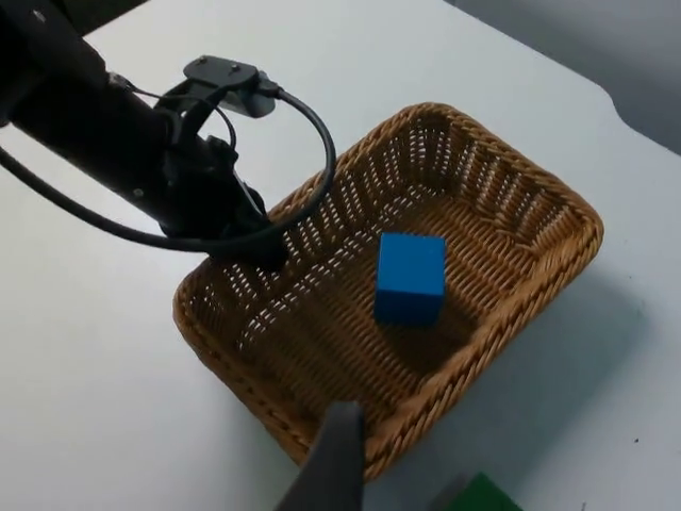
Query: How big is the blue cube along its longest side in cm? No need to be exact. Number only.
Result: 7
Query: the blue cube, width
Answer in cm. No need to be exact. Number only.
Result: 5
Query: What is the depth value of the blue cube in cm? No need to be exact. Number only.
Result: 48
